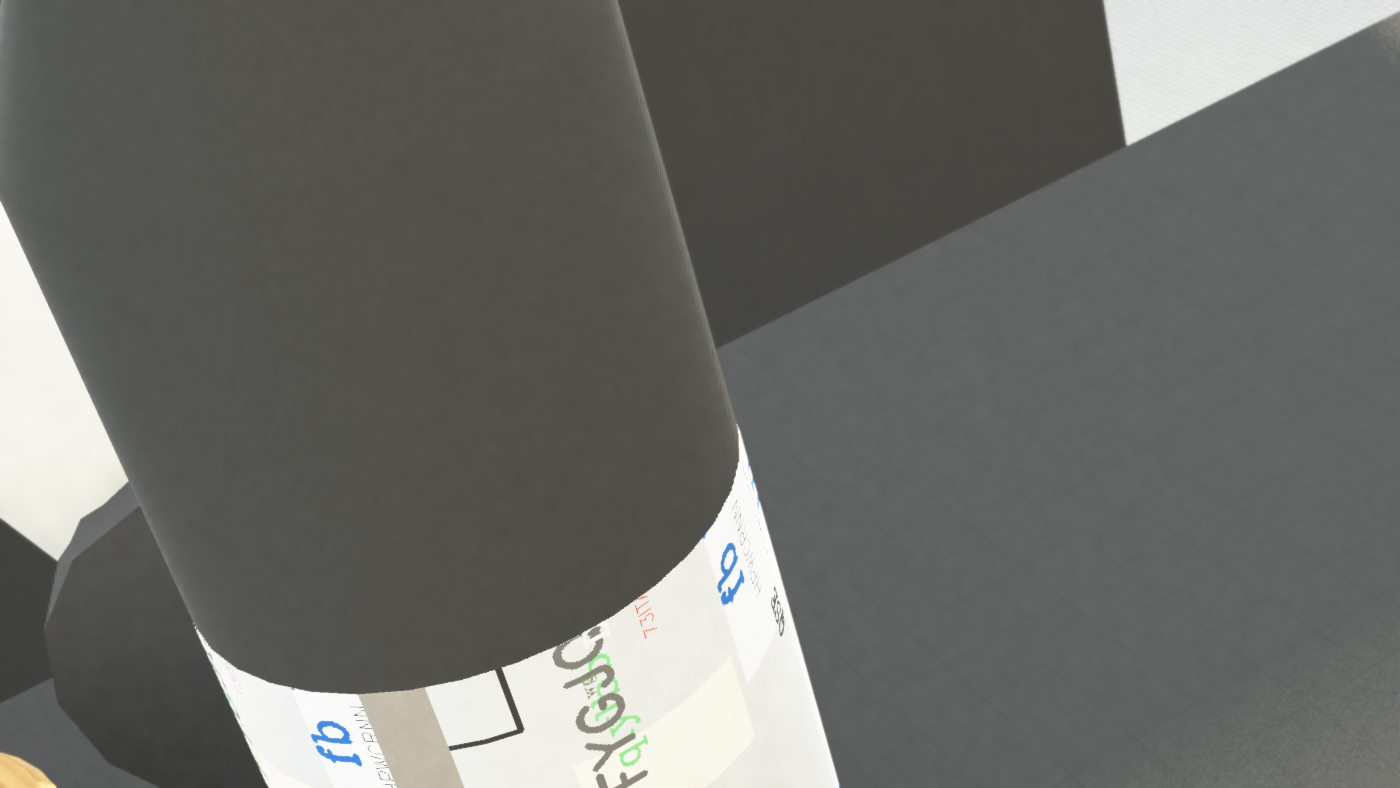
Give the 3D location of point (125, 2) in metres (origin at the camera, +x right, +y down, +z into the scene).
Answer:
(-0.069, -0.047, 0.277)

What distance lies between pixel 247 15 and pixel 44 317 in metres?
0.138

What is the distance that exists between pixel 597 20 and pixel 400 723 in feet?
0.332

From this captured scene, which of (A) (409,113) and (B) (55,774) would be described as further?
(B) (55,774)

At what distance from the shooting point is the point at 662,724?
33.3 cm

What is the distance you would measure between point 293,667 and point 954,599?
262mm

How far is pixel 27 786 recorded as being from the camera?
0.362 meters

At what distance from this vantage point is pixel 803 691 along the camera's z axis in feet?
1.207

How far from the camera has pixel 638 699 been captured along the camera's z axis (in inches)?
12.92

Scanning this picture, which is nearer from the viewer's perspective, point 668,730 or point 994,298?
point 668,730

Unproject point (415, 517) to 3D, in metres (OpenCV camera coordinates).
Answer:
(-0.037, 0.016, 0.302)

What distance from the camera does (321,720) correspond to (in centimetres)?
32.6

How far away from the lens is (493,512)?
30.5cm

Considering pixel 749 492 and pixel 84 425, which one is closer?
pixel 749 492

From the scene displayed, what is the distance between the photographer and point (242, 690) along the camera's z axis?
335 mm

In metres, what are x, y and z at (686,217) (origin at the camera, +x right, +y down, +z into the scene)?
(-0.006, -0.082, 1.069)

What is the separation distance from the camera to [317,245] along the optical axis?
0.281 m

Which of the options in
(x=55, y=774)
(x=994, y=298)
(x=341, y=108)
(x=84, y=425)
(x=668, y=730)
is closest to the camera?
(x=341, y=108)

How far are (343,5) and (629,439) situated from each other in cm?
7.3

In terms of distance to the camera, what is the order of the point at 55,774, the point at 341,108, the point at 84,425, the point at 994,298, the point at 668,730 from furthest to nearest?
1. the point at 994,298
2. the point at 55,774
3. the point at 84,425
4. the point at 668,730
5. the point at 341,108

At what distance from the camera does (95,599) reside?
0.405m

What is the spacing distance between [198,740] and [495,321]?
0.163 m

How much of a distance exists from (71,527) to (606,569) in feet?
0.455
